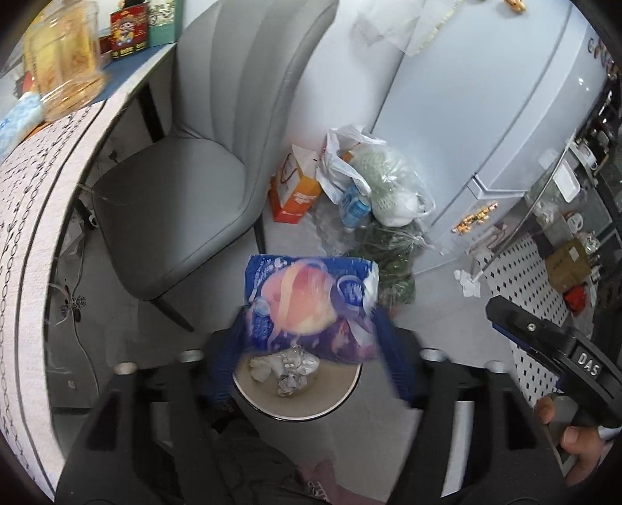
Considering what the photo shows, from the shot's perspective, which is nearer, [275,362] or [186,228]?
[186,228]

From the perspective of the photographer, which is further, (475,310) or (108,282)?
(475,310)

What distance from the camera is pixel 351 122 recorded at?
2.872 ft

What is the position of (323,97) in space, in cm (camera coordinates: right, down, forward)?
(4.8, -55.4, 74.8)

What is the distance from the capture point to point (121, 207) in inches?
17.03

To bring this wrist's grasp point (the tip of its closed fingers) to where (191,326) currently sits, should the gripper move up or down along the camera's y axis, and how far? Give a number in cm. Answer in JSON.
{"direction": "down", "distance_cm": 23.3}

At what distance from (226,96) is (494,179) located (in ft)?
2.377

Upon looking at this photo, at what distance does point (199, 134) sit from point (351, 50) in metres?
0.571

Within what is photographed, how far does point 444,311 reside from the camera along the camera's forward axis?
982 mm

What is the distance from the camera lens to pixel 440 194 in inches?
26.22

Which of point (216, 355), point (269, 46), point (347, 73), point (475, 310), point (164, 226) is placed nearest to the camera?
point (216, 355)

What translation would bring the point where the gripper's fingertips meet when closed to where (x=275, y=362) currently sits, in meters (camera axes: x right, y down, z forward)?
(-0.088, 0.255, 0.428)

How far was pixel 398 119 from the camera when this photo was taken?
2.441 ft

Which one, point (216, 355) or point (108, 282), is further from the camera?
point (108, 282)

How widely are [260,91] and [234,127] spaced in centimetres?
19.7

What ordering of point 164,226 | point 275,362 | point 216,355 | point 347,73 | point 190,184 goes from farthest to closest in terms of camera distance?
point 347,73 > point 275,362 > point 190,184 > point 164,226 > point 216,355

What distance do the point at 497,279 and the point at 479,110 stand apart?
115.6 cm

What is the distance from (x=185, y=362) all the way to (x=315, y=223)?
99.9 centimetres

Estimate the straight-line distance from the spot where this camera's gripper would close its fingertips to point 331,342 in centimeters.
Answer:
3.3

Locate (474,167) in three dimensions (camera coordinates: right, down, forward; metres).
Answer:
(0.453, -0.224, 0.518)

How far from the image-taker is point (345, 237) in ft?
2.831

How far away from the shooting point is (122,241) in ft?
1.302

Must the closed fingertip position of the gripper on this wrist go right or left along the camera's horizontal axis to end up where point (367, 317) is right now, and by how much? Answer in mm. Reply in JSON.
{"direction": "right", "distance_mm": 26}

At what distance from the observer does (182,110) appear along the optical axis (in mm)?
526

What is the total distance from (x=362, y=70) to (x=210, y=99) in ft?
1.753

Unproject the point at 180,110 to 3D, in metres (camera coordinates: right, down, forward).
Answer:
(-0.371, -0.396, 0.527)

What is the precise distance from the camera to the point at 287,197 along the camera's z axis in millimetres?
914
